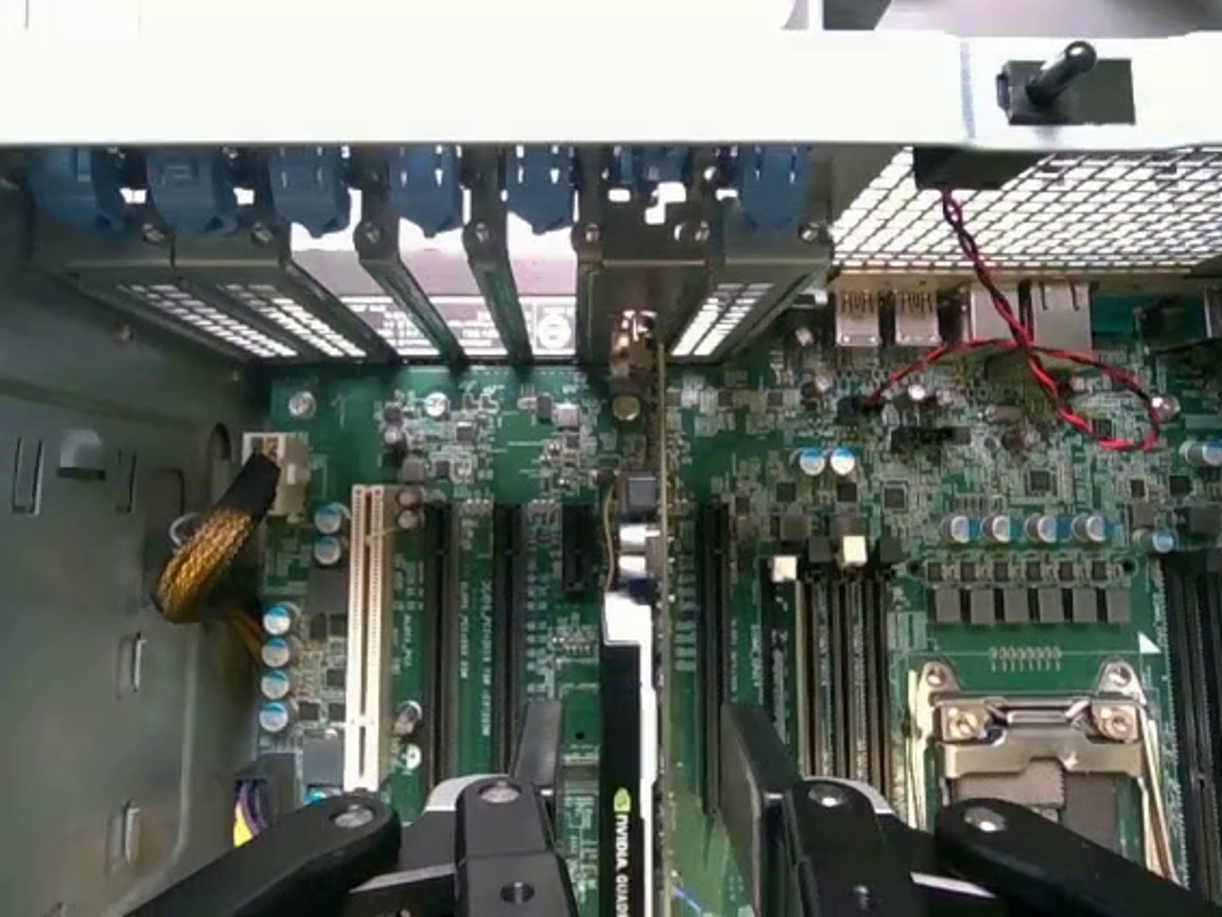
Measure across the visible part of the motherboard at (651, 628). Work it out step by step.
True size ≈ 27.9 cm
Edge pixels: (265, 658), (1184, 587)
Size in pixels = √((1184 − 265)² + (658 − 587)²) = 922 px
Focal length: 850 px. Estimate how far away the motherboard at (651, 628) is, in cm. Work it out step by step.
Distance from the camera = focal length × true size ÷ size in pixels = 850 × 27.9 ÷ 922 = 25.7 cm
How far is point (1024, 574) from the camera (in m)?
0.26
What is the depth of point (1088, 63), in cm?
11.1
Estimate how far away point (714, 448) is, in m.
0.27
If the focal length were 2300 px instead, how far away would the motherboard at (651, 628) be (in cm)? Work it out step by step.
Distance from the camera = focal length × true size ÷ size in pixels = 2300 × 27.9 ÷ 922 = 69.6 cm
